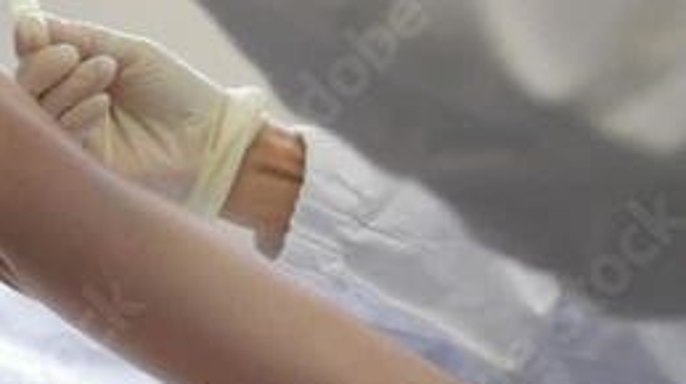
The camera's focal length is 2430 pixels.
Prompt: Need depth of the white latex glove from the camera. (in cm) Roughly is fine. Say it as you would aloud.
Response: One hundred twenty-two centimetres

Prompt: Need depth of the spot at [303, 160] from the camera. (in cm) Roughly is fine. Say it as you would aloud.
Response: One hundred twenty-three centimetres

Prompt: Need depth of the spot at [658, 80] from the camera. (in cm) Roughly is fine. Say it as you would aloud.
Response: Ninety-six centimetres

